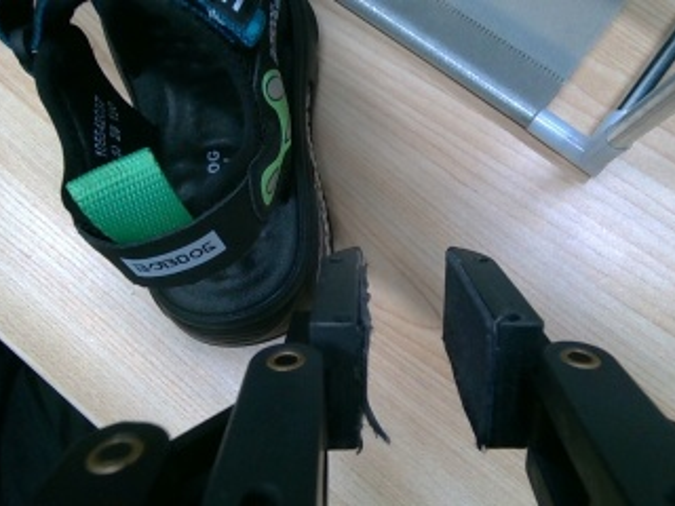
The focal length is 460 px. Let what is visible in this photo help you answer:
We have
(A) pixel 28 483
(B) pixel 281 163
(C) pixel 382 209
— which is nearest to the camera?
(B) pixel 281 163

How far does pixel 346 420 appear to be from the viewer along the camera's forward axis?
0.079 metres

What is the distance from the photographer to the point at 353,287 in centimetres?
8.9

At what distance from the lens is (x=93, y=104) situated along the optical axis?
0.504 feet

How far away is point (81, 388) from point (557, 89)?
0.241m

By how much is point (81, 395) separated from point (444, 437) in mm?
150

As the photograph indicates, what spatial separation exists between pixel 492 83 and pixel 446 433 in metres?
0.149

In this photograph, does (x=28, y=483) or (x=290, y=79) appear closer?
(x=290, y=79)

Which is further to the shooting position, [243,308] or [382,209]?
[382,209]

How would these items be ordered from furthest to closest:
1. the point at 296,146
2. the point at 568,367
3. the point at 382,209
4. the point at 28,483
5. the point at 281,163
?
the point at 28,483 → the point at 382,209 → the point at 296,146 → the point at 281,163 → the point at 568,367

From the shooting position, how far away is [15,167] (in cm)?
21.4

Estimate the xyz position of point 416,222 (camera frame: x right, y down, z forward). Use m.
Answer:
(0.034, -0.013, 0.194)

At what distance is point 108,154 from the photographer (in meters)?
0.154

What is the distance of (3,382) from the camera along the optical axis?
292 millimetres

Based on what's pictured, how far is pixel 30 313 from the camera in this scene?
203 mm

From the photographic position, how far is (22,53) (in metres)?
0.135

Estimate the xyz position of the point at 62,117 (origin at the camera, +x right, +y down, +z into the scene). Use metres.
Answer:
(-0.081, -0.040, 0.140)

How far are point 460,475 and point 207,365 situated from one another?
0.111 metres

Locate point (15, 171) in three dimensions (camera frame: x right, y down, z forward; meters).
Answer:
(-0.144, -0.036, 0.214)

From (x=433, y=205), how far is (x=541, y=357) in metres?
0.131

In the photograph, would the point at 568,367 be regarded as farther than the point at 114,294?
No

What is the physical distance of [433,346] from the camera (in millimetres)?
186

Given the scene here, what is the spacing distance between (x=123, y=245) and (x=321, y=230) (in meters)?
0.077
